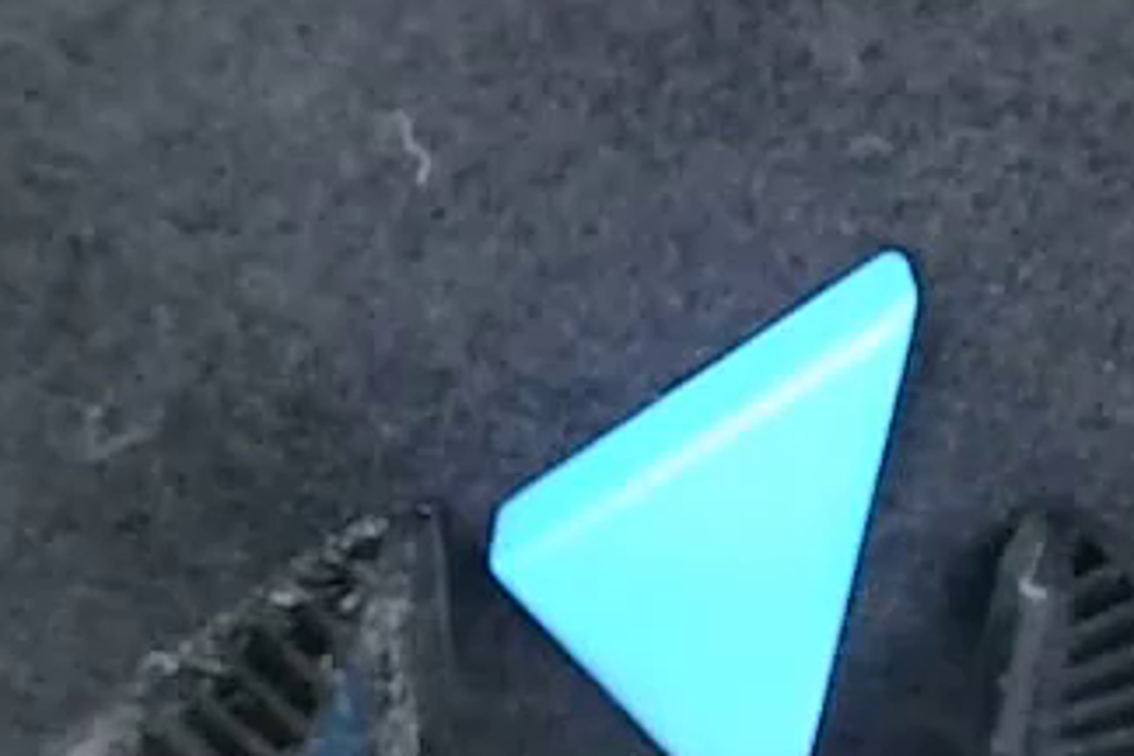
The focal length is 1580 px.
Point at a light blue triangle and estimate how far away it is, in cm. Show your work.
Pixel: (719, 533)
Edge pixels: (530, 482), (857, 560)
Span in pixels = √((857 − 530)² + (560 − 482)²) = 336 px
Real span ≈ 2.6 cm
Depth = focal length × real span / span in pixels = 1580 × 2.6 / 336 = 12.2 cm
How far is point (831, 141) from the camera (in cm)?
11.2
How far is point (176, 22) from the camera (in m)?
0.110
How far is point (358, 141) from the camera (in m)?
0.113
